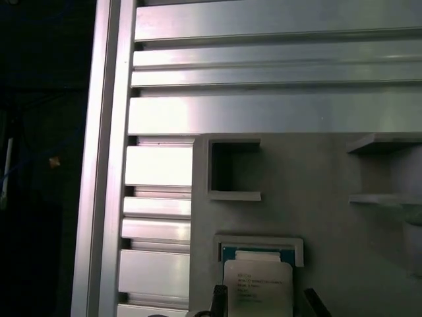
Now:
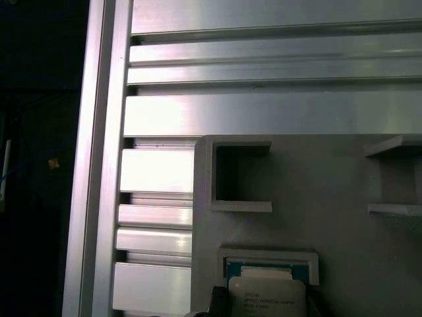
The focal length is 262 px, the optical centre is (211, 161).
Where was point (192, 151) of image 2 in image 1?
[190, 148]
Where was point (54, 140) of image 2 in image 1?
[55, 138]
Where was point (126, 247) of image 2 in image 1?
[130, 236]
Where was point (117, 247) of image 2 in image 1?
[123, 235]
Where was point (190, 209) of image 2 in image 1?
[189, 200]
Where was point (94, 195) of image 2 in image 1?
[101, 188]
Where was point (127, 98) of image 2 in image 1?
[131, 99]
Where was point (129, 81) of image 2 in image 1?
[133, 84]
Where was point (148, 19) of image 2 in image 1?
[150, 26]
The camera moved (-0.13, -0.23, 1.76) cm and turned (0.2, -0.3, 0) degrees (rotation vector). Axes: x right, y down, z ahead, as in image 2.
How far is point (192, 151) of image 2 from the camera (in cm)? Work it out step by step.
In image 1: (190, 148)
Lens distortion: small
Without the rotation = (190, 148) rotated by (-0.2, 0.3, 0) degrees = (191, 149)
Parallax in y = 149 - 151 = -2 px, too small to triangulate
Depth by eye ≈ 18.0 cm
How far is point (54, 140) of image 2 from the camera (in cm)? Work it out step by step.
In image 1: (55, 138)
Lens distortion: small
Without the rotation = (55, 138) rotated by (-0.2, 0.3, 0) degrees = (57, 139)
Parallax in x = 57 - 54 = 3 px, too small to triangulate
Depth by eye ≈ 104.5 cm
